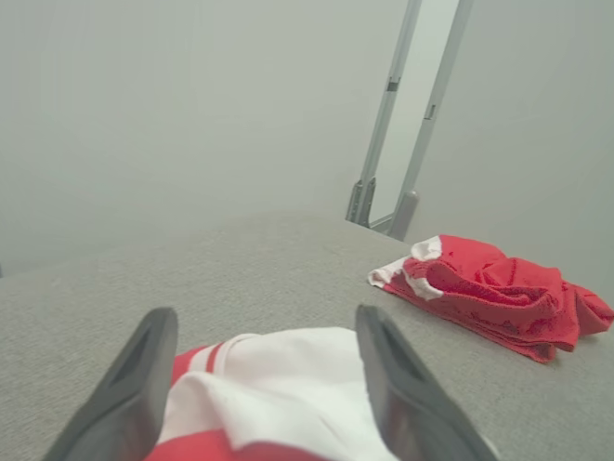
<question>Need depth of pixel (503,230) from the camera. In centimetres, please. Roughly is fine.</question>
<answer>about 111 cm</answer>
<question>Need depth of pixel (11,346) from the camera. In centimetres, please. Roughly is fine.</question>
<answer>about 25 cm</answer>
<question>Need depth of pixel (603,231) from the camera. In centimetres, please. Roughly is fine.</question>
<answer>about 100 cm</answer>
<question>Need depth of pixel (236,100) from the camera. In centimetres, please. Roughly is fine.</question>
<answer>about 84 cm</answer>
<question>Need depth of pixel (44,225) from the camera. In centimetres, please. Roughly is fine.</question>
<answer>about 63 cm</answer>
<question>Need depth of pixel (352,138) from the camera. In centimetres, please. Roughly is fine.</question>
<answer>about 119 cm</answer>
